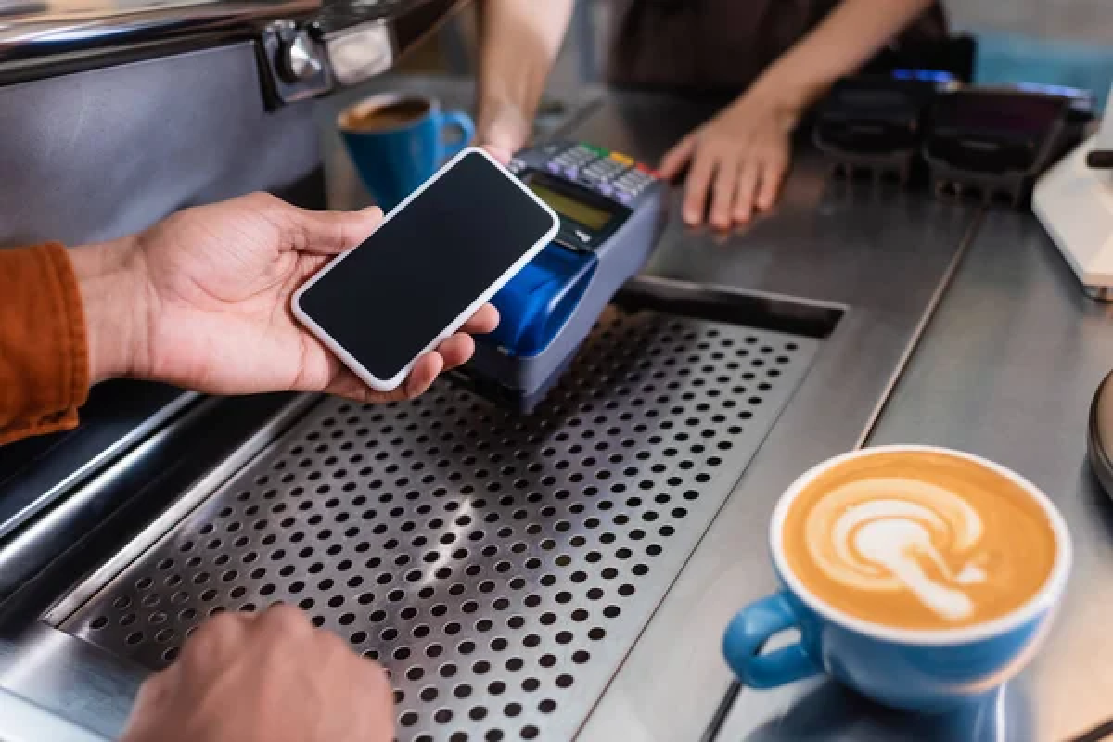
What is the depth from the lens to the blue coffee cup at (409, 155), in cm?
92.7
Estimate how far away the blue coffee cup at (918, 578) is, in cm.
40.5
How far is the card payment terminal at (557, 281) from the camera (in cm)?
67.8
